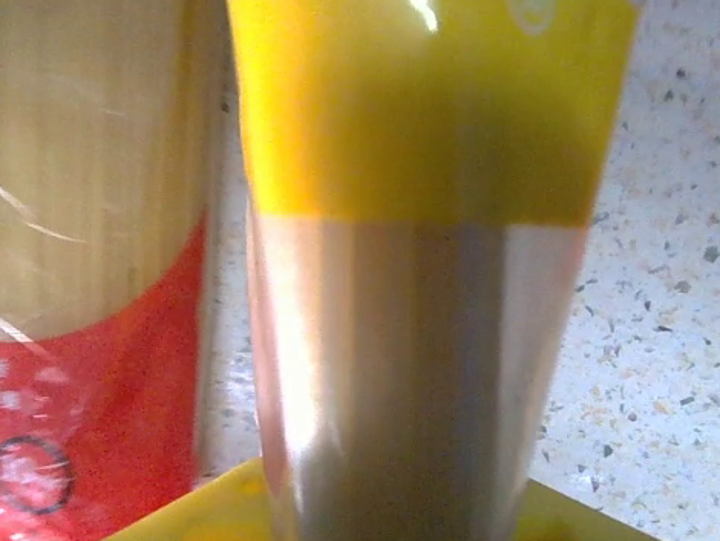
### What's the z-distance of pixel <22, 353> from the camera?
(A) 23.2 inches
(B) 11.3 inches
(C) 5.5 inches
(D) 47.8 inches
C

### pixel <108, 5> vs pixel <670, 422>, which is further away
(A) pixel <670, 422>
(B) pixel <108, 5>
A

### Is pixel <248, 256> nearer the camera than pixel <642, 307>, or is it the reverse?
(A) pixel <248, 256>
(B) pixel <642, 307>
A

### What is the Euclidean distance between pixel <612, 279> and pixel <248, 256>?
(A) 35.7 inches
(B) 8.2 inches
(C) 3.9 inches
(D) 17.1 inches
C

